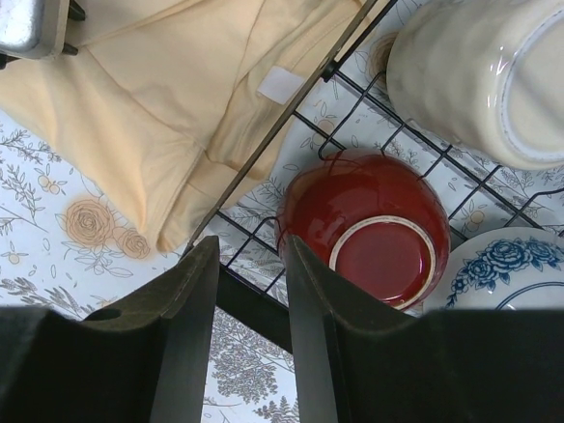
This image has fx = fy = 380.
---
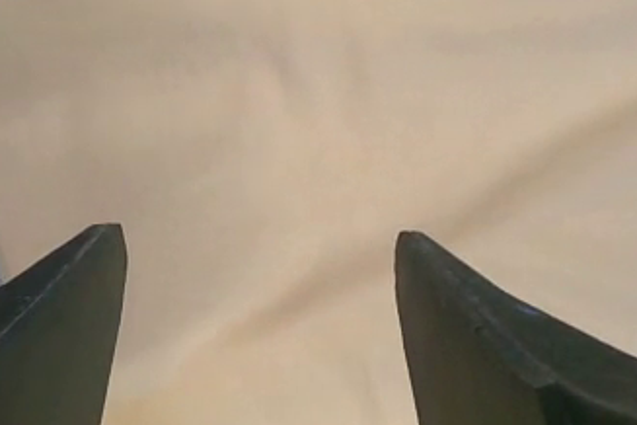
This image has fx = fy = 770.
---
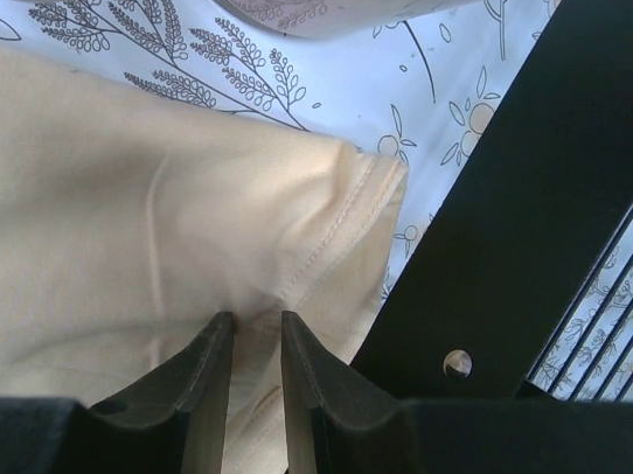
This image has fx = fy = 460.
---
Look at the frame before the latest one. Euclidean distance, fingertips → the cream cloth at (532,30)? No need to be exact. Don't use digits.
Fifteen centimetres

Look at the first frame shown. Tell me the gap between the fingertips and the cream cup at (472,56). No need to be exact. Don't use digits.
Thirteen centimetres

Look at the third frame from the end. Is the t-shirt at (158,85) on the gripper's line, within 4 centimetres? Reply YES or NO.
NO

